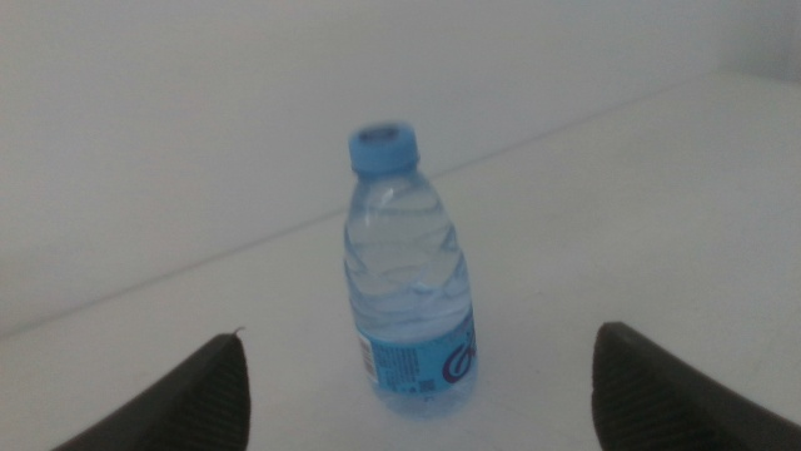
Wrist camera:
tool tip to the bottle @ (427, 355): 177 mm
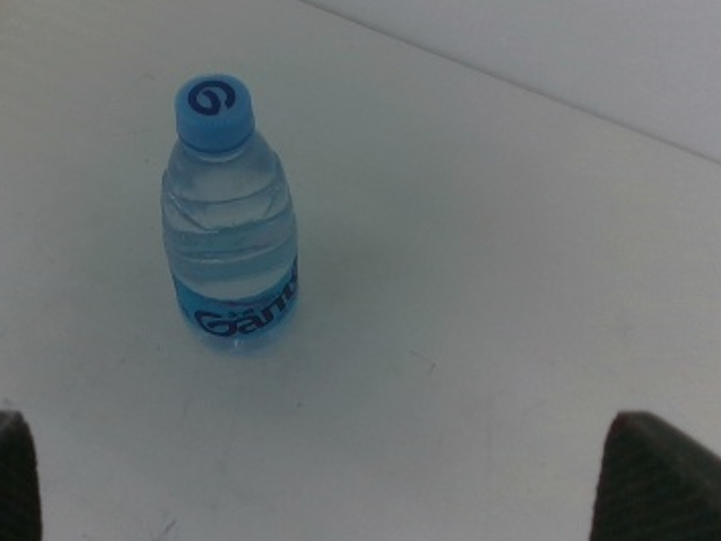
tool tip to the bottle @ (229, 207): 289 mm
